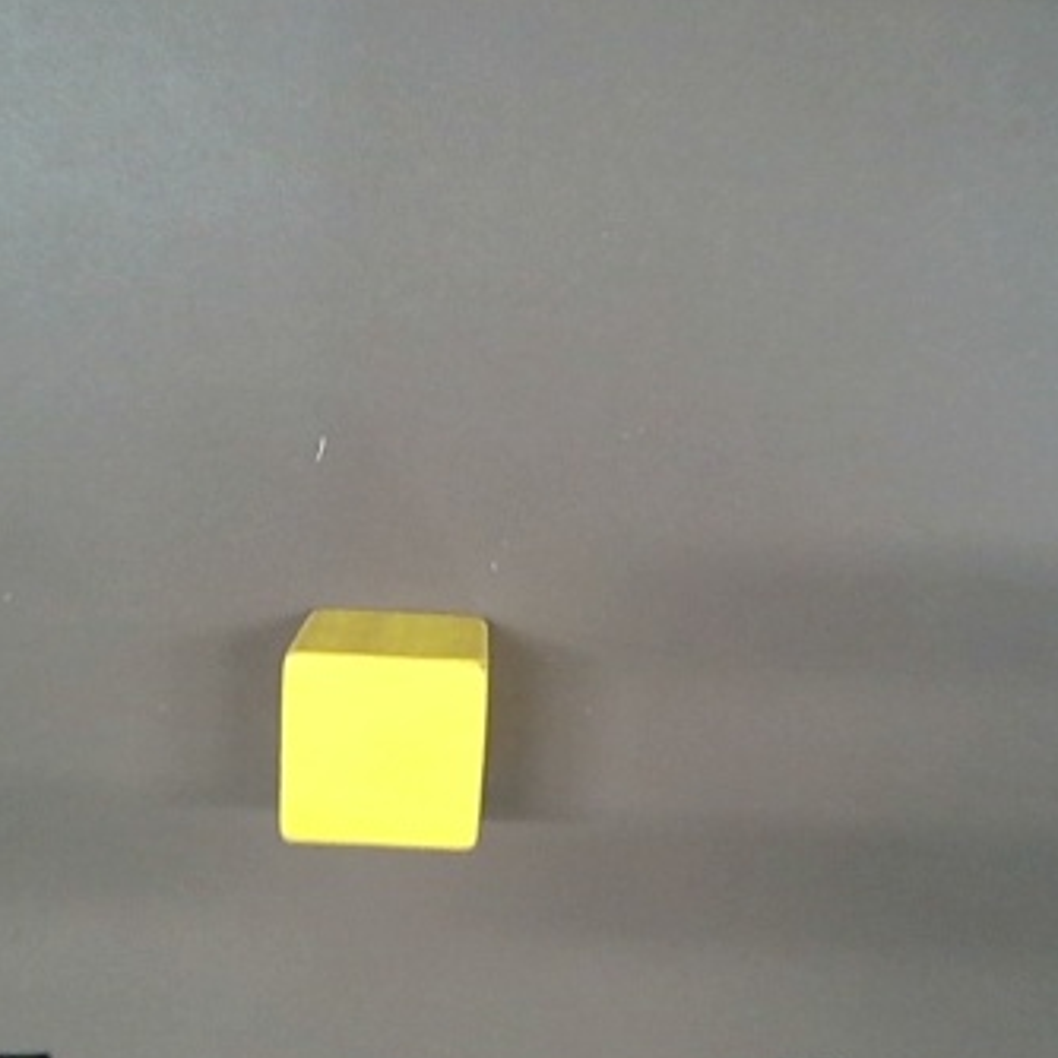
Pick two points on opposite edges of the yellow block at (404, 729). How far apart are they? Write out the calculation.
True size ≈ 5.1 cm
Edge pixels: (281, 725), (490, 733)
Size in the image = √((490 − 281)² + (733 − 725)²) = 209 px
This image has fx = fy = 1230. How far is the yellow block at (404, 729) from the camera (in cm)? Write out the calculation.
Depth = focal length × true size / size in the image = 1230 × 5.1 / 209 = 30.0 cm
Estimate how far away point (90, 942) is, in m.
0.37
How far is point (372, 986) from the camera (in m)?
0.37
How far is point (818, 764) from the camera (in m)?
0.35
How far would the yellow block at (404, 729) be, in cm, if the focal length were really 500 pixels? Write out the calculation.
Depth = focal length × true size / size in the image = 500 × 5.1 / 209 = 12.2 cm
